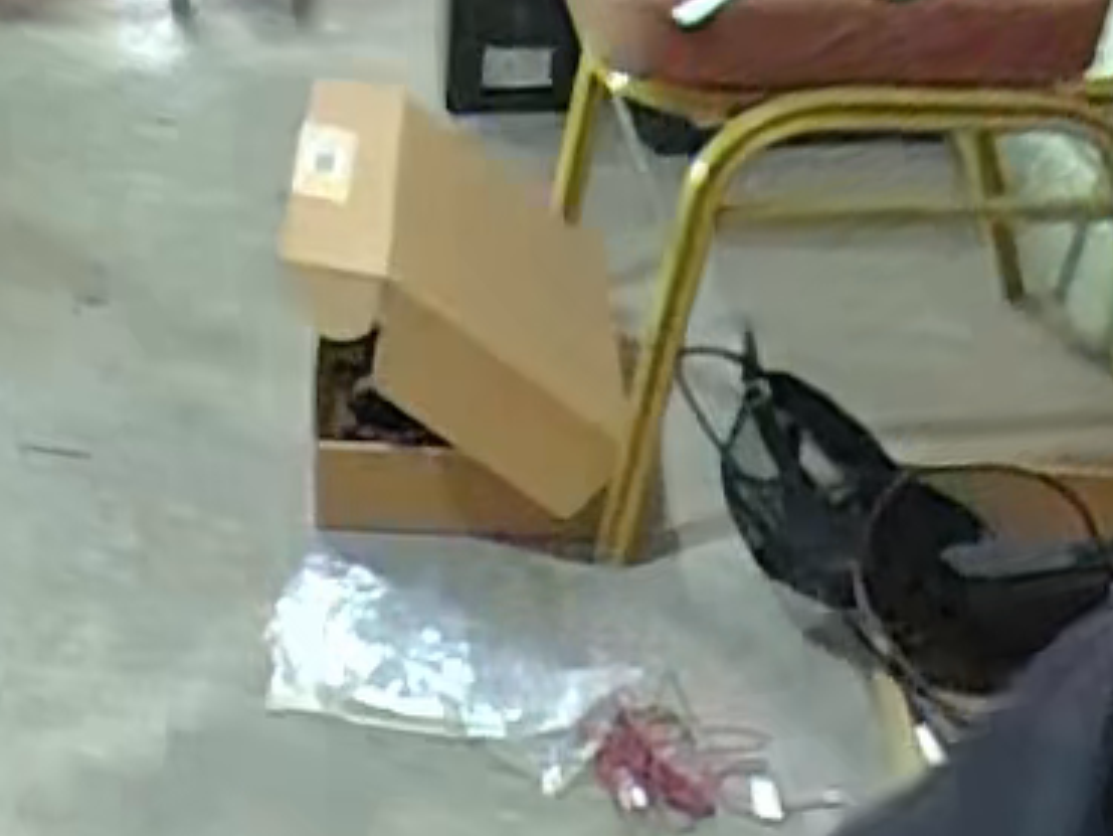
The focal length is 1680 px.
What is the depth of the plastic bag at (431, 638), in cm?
124.8
